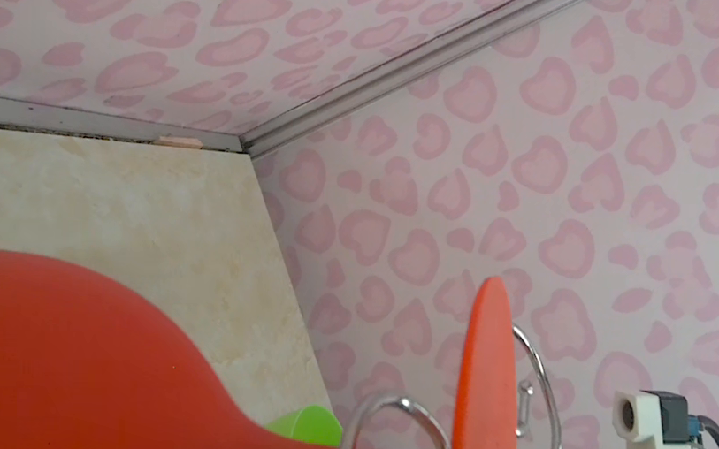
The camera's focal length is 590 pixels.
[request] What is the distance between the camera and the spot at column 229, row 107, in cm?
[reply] 74.2 centimetres
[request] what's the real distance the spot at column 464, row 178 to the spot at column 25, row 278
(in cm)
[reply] 68.3 centimetres
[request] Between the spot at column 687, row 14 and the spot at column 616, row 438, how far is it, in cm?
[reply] 51.7 centimetres
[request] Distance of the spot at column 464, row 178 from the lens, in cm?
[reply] 79.5 centimetres
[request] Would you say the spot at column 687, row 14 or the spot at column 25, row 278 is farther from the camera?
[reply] The spot at column 687, row 14
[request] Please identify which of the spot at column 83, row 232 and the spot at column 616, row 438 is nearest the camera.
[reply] The spot at column 83, row 232
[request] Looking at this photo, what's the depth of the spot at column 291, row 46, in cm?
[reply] 63.3 centimetres
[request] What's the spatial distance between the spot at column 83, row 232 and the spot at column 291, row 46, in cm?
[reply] 25.7 centimetres
